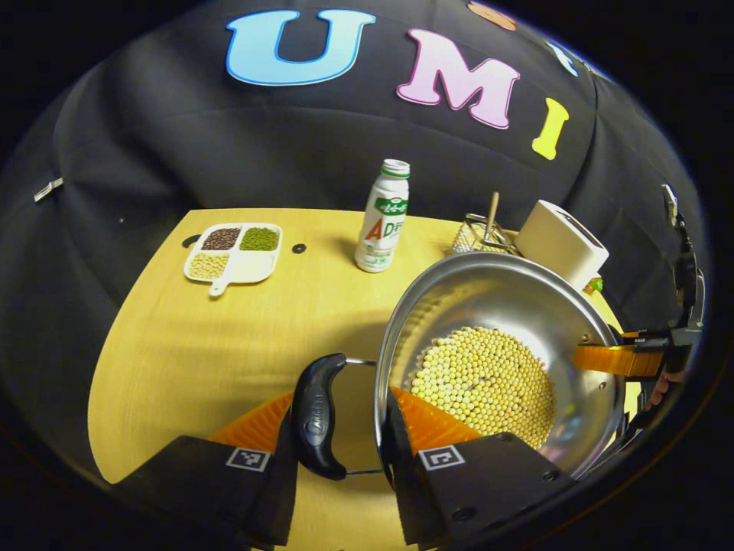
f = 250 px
Prompt: From this vantage point, how far off is the point at (487, 231)? A rough figure will do. Spell it out.
Response: Forty-four centimetres.

Prompt: Where along the depth axis is the point at (268, 258), counting from the camera? A rough figure will do. Spell it out.
Response: Thirty-eight centimetres.

Prompt: checking depth order, the point at (241, 410) or the point at (289, 459) nearer the camera?
Response: The point at (289, 459).

Prompt: The point at (498, 268) vs the point at (306, 109): is the first one nearer the camera? Answer yes or no.
Response: Yes.

Prompt: Find the distance between the point at (487, 231) and the point at (306, 109). A rough figure will do. Spell it out.
Response: Forty-nine centimetres.

Prompt: How far does the camera sit from the point at (445, 298)? A rough figure will do. Spell it out.
Response: Twenty-one centimetres.

